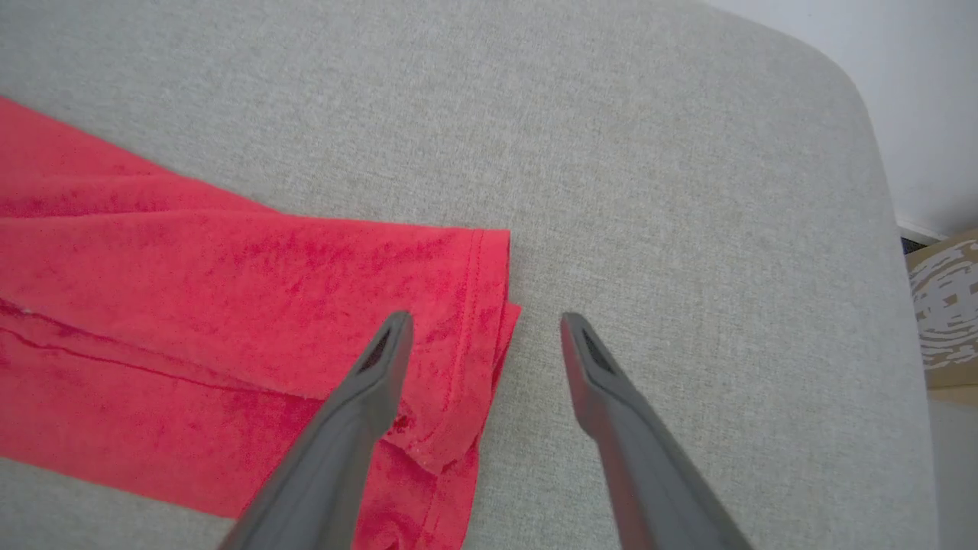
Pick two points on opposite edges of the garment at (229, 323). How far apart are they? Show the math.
True size ≈ 12.7 cm
Edge pixels: (183, 504), (261, 205)
Size in pixels = √((261 - 183)² + (504 - 205)²) = 309 px
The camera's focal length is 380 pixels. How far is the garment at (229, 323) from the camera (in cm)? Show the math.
Depth = focal length × true size / size in pixels = 380 × 12.7 / 309 = 15.6 cm
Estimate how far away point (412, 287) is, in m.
0.169
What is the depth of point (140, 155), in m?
0.188
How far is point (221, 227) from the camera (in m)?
0.162
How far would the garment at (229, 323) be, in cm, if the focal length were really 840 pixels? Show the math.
Depth = focal length × true size / size in pixels = 840 × 12.7 / 309 = 34.5 cm
